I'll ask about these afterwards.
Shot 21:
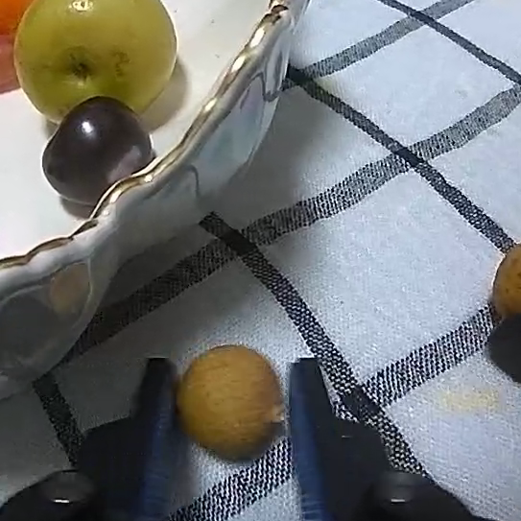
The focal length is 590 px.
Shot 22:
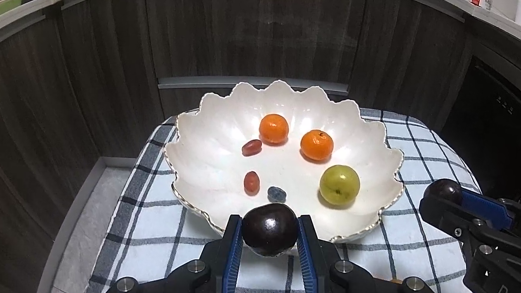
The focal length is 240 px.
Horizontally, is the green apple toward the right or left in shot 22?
Right

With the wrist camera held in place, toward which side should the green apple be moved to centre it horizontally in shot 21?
Right

